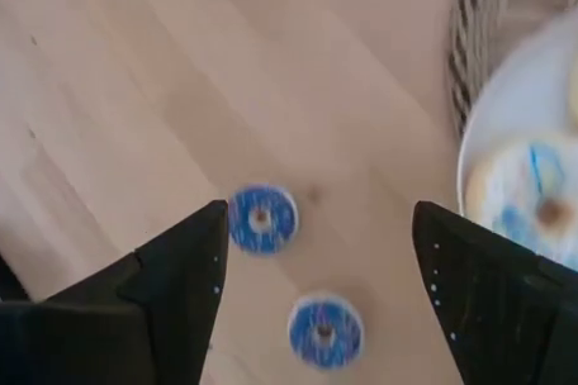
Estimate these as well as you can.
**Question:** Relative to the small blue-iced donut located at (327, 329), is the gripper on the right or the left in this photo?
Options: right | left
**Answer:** left

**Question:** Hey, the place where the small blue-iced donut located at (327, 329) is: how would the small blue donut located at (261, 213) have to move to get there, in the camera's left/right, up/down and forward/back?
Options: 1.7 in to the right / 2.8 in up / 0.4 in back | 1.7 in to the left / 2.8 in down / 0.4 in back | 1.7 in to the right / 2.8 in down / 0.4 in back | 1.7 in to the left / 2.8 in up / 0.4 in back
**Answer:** 1.7 in to the right / 2.8 in down / 0.4 in back

